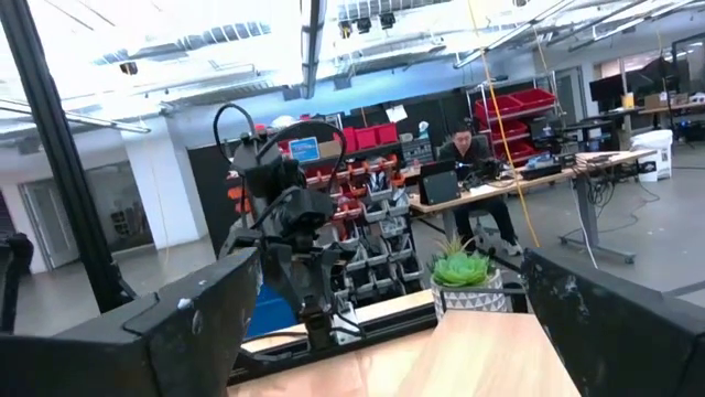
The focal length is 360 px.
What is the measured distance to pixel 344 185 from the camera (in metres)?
2.403

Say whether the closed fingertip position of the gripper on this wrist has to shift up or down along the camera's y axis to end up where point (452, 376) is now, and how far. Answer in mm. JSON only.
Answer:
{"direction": "down", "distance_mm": 173}

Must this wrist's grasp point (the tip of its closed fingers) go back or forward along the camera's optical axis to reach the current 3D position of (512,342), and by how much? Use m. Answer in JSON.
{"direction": "forward", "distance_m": 0.306}

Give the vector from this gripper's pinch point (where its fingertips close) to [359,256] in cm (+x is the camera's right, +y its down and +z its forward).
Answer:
(2.6, 35.6, 228.0)

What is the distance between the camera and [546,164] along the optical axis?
8.324 feet

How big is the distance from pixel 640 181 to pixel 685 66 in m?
1.466

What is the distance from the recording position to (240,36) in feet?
12.407

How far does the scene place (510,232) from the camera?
9.617ft

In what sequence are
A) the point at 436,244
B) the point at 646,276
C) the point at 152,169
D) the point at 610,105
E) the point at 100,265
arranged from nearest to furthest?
the point at 100,265 < the point at 646,276 < the point at 436,244 < the point at 610,105 < the point at 152,169

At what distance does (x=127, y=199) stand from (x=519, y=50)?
237.15 inches

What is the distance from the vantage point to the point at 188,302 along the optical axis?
7.1cm

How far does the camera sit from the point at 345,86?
16.648ft

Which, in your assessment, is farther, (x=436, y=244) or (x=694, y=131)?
(x=694, y=131)

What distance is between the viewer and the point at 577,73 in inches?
195.89

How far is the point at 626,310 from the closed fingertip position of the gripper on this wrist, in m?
0.059

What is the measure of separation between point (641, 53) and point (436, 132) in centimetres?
316.5

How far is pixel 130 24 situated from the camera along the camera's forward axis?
3475 millimetres

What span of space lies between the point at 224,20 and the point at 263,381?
12.659ft

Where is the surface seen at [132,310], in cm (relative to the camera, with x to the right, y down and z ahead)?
(-4.2, 2.1, 6.6)

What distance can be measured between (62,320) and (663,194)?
628.2cm

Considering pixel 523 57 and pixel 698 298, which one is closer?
pixel 698 298

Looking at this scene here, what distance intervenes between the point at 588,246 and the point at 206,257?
4.085 m

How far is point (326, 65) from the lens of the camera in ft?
15.983

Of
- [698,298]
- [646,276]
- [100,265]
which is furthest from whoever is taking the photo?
[646,276]

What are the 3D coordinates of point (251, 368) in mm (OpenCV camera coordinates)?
(-208, 340, 712)

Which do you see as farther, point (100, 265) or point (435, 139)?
point (435, 139)

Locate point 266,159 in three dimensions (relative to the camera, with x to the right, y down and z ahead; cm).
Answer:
(-11.5, -5.4, 46.0)
